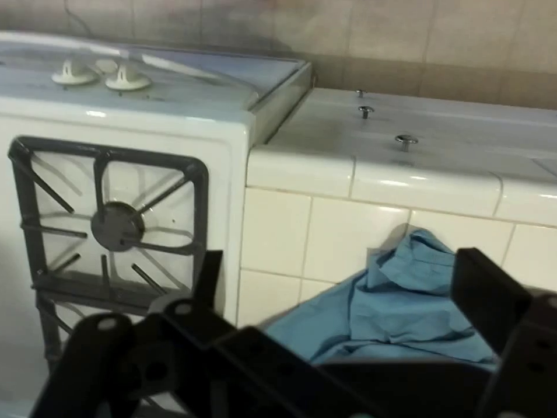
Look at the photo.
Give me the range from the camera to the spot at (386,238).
50.2 centimeters
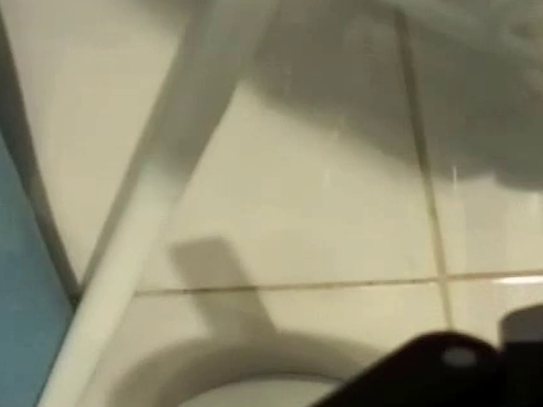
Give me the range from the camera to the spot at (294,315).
21.3 centimeters
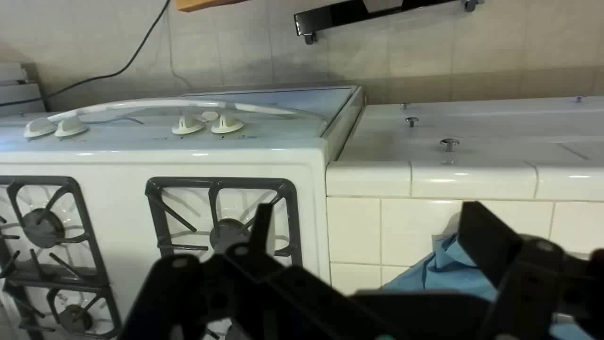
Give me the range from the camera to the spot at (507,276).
9.5 centimeters
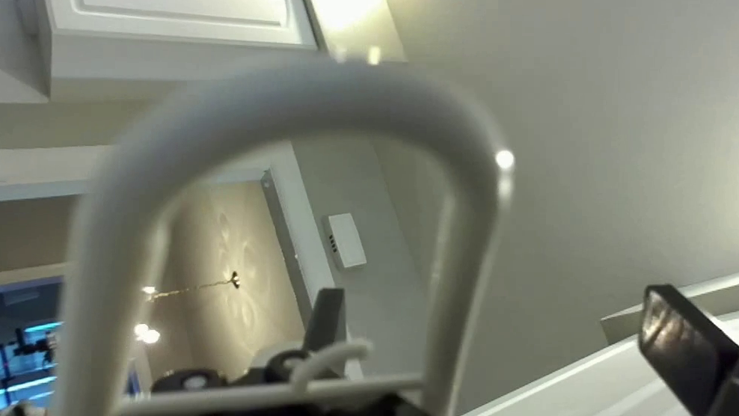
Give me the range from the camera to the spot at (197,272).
406.6 centimeters
